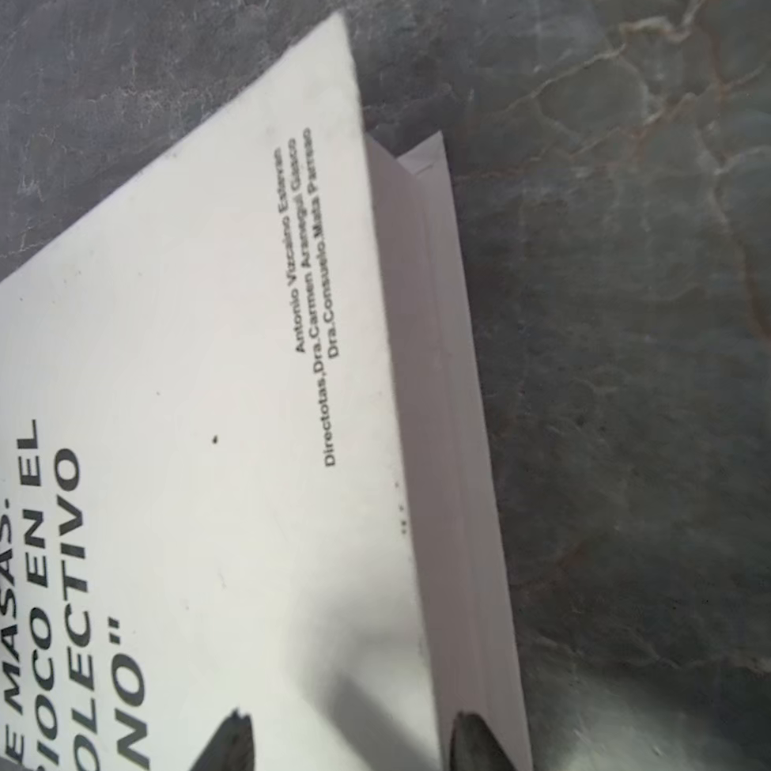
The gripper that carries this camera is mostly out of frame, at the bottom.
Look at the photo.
(1) Which way, and how far, should the hand shift sideways to be centered on the white book?
Solution: It's 27 mm left.
(2) Please tell me how far I should go up or down in the tool frame to center on the white book.
Solution: Jog 17 mm up.
(3) Along the viewing direction, how far away is the white book?
Solution: 122 mm or so.
